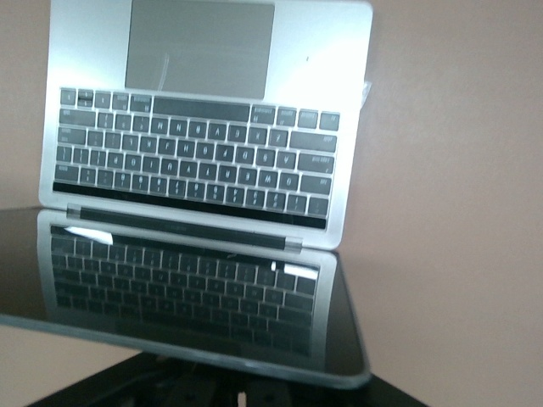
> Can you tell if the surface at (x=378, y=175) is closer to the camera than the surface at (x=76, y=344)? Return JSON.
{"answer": true}
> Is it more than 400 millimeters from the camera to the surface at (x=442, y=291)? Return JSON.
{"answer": false}
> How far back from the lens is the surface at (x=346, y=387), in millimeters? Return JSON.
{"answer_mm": 95}
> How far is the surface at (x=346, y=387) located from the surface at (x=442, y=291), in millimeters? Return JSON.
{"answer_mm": 229}
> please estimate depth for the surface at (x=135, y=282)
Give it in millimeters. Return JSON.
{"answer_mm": 187}
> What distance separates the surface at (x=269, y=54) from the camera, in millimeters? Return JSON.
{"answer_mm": 288}
